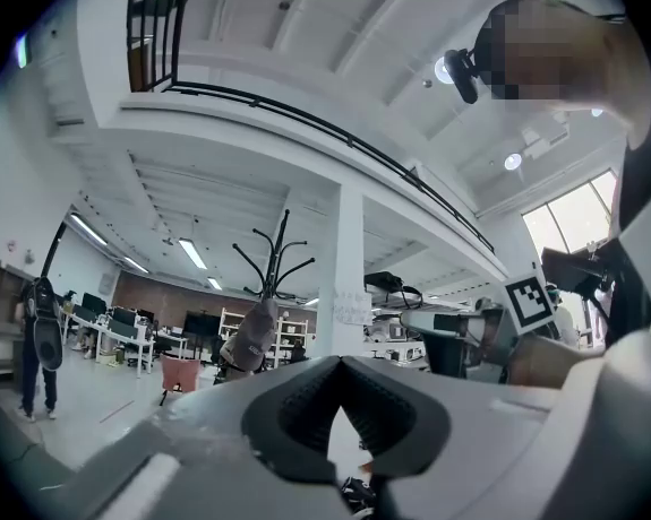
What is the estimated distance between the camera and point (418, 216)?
170.2 centimetres

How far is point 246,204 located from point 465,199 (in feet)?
18.818

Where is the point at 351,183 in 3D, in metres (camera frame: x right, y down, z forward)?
(0.218, -0.654, 1.381)

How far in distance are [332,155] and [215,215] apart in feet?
5.762

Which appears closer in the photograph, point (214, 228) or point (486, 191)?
point (214, 228)

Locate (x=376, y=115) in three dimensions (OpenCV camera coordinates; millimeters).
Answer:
(946, -2795, 2662)

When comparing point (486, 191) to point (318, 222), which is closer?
point (318, 222)

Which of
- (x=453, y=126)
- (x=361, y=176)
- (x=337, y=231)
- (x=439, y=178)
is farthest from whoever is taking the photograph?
(x=439, y=178)

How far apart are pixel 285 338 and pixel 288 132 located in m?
5.166

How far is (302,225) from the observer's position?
2.258 m

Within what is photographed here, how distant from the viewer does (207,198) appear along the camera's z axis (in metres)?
1.827

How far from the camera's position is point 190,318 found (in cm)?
394.7

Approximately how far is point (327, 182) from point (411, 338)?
164.0 centimetres

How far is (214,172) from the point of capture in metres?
1.509

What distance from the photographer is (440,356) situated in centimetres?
19.6

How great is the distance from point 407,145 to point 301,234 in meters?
3.048

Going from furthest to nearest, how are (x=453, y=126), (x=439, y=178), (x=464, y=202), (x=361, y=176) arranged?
(x=464, y=202), (x=439, y=178), (x=453, y=126), (x=361, y=176)

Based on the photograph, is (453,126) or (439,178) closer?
(453,126)

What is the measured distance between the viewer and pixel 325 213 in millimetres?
2019

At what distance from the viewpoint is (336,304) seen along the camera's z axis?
946 millimetres

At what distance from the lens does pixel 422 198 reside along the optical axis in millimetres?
1733

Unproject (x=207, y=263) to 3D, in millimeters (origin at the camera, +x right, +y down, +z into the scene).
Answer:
(-2742, 76, 3567)

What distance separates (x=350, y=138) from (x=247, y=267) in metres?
3.094
